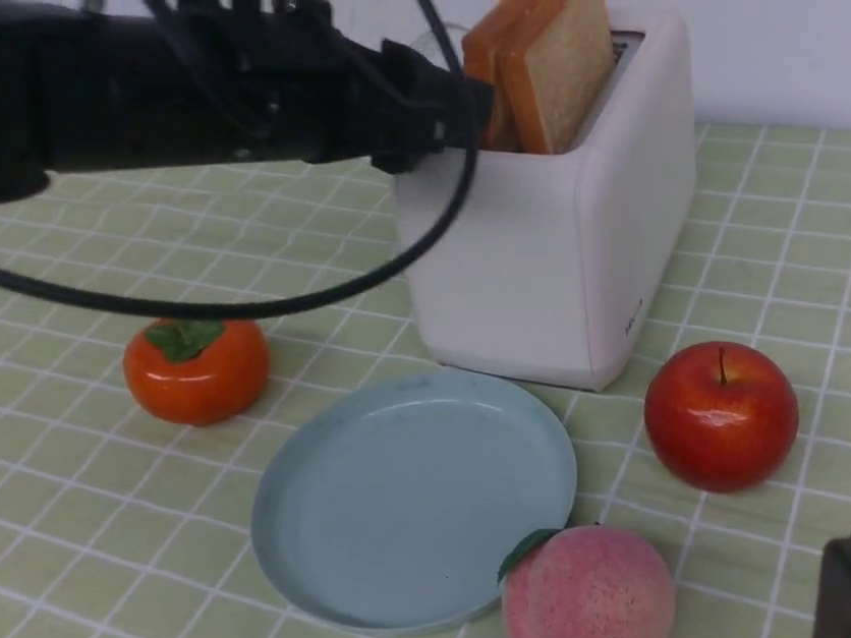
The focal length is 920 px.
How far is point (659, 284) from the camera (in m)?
0.658
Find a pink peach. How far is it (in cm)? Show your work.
Pixel: (586, 583)
Edge pixels: (506, 628), (675, 601)
Size in pixels = √((675 - 506)² + (628 - 601)²) = 171 px
Real size ≈ 7.7 cm
Distance = focal length × real size / size in pixels = 920 × 7.7 / 171 = 41.4 cm
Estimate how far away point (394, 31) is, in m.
0.837
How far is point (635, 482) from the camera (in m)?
0.526
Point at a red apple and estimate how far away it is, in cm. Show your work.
Pixel: (723, 398)
Edge pixels: (644, 417), (798, 417)
Size in pixels = 798 - 644 = 154 px
Real size ≈ 7.8 cm
Distance = focal length × real size / size in pixels = 920 × 7.8 / 154 = 46.6 cm
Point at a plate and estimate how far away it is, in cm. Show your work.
Pixel: (423, 474)
Edge pixels: (309, 616), (512, 383)
Size in pixels = √((512 - 309)² + (616 - 383)²) = 309 px
Real size ≈ 18.3 cm
Distance = focal length × real size / size in pixels = 920 × 18.3 / 309 = 54.5 cm
